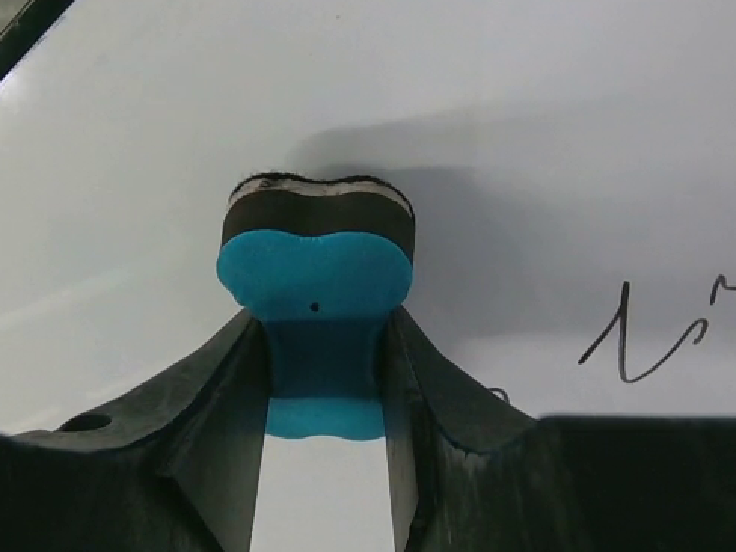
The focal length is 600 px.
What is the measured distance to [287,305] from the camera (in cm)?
11.5

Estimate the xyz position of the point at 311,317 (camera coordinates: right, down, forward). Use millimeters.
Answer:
(-11, 8, 120)

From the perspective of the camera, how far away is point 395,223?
0.385 ft

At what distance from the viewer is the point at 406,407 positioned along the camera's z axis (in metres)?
0.082

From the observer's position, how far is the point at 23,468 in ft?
0.106

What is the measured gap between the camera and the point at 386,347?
0.130 metres

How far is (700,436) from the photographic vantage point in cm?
3.5

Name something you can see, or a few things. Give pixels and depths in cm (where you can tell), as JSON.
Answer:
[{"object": "blue eraser", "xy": [317, 276], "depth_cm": 11.1}, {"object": "thin dark scribble", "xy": [694, 325]}, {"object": "board", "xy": [533, 49]}]

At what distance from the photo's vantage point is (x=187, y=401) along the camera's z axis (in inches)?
3.27

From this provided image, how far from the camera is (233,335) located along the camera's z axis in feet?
0.366

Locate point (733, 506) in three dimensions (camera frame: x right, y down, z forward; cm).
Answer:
(2.0, 1.3, 3.4)
